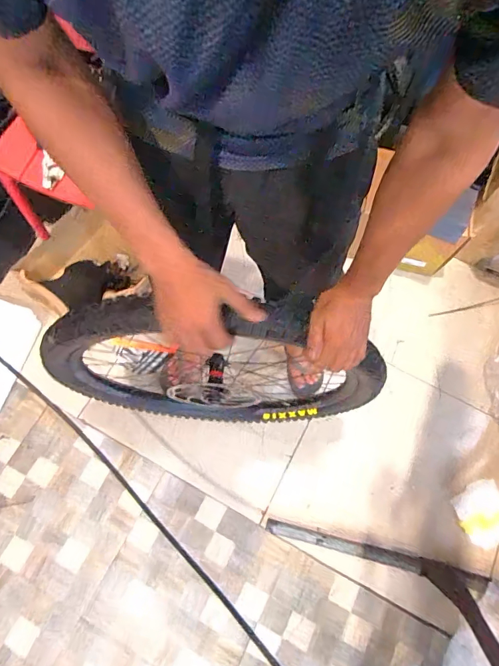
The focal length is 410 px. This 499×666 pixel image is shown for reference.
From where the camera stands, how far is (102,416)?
3.868 ft

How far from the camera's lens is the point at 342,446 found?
117.6 centimetres

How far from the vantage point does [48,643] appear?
993mm

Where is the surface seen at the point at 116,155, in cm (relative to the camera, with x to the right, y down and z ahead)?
(-13.8, -18.4, 42.4)

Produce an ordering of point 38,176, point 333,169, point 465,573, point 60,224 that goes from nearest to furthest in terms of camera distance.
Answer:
point 333,169 → point 38,176 → point 465,573 → point 60,224

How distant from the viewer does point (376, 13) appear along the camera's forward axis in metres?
0.227

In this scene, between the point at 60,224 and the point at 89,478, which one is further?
the point at 60,224

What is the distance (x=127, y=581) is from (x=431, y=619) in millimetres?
769

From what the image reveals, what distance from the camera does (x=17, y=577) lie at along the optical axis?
3.397 feet

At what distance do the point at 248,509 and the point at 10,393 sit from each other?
776 mm

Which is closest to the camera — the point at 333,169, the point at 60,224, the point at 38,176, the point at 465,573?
the point at 333,169

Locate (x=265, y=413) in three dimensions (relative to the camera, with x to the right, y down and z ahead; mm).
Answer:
(44, 223, 1120)

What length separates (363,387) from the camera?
802 mm

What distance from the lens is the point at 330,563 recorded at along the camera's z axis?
3.554ft

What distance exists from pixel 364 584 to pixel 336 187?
1007mm

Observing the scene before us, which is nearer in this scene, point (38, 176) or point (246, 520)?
point (38, 176)

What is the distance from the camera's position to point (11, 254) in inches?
50.85

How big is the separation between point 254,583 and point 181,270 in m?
0.911

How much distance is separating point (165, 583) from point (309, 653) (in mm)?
390

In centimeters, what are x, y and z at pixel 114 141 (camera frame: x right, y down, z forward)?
(-13.9, -19.6, 41.9)

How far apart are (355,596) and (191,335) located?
924 millimetres

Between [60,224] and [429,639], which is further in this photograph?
[60,224]

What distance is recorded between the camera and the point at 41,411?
1.192 meters
